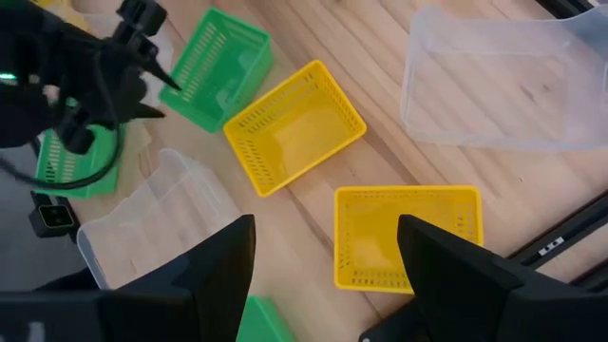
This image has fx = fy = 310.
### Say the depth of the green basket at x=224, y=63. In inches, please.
19.0 inches

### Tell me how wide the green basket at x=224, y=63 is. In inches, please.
4.6 inches

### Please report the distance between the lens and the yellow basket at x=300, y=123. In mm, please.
436 millimetres

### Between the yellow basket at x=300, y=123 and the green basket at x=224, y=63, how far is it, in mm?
164 millimetres

